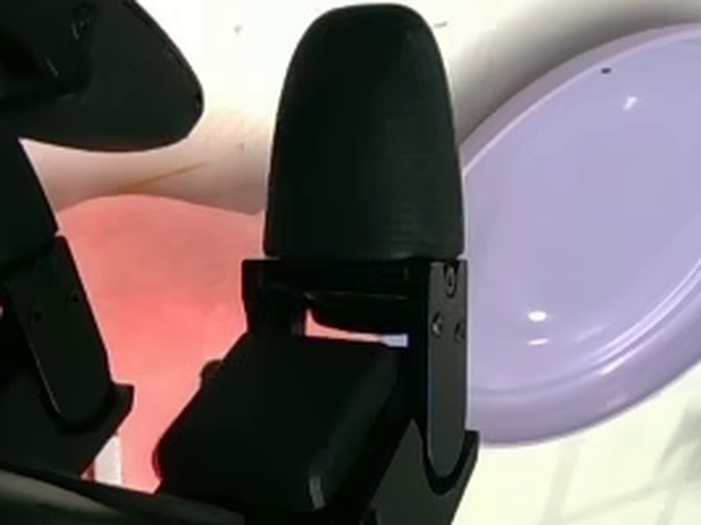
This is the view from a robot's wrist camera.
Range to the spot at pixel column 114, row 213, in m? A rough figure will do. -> about 0.31 metres
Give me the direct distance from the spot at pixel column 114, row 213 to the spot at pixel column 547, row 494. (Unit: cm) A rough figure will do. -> about 31 centimetres
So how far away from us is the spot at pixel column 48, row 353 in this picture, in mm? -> about 123 millimetres
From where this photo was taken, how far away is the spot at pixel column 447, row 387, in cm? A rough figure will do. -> about 14 centimetres
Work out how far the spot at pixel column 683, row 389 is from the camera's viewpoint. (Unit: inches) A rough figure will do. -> about 21 inches
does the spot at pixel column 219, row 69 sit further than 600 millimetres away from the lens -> no
